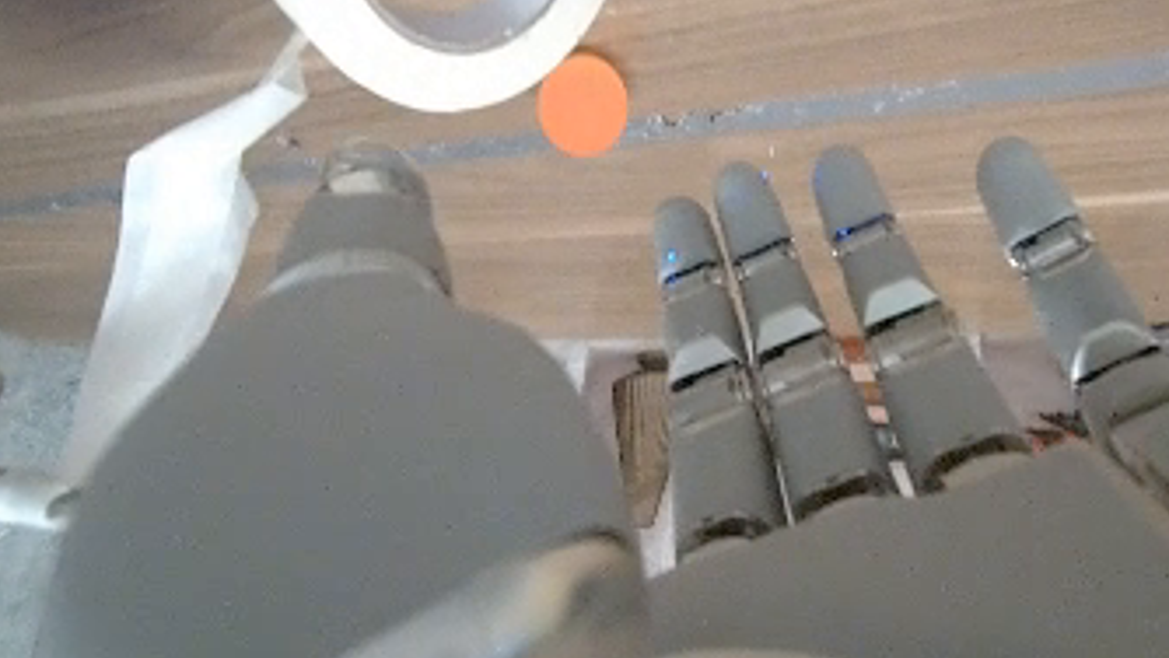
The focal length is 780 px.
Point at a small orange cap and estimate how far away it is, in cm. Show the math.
Location: (582, 99)
Edges: (537, 103), (628, 103)
Span in the image = 628 − 537 = 91 px
Physical span ≈ 4.1 cm
Depth = focal length × physical span ÷ span in the image = 780 × 4.1 ÷ 91 = 35.1 cm
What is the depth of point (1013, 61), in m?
0.329
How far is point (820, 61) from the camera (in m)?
0.345
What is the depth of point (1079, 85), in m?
0.337
